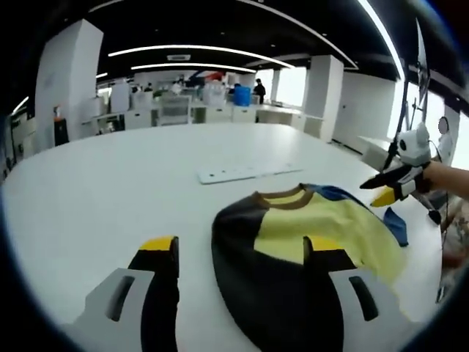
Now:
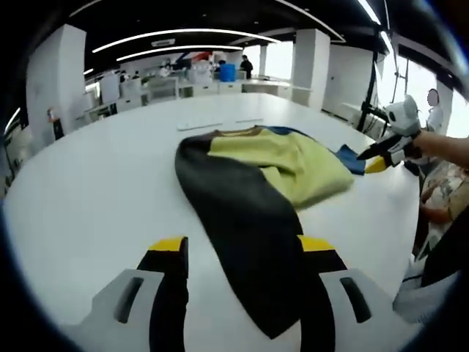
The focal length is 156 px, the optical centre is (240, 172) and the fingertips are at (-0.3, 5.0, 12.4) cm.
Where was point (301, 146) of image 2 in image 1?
[361, 223]
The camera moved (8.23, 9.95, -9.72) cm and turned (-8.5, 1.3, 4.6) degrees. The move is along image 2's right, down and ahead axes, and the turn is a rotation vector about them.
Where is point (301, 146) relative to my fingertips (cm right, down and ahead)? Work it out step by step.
Match in image 1: (361, 223)
Lens distortion: too large to triangulate
Estimated depth: about 32.0 cm
Right of the camera: about 13.3 cm
Down from the camera: about -5.8 cm
Offset = (right, down, depth) - fingertips = (13.3, -5.8, 32.0) - (-0.3, 5.0, 12.4) = (13.6, -10.8, 19.6) cm
Is that point where the fingertips would close? no
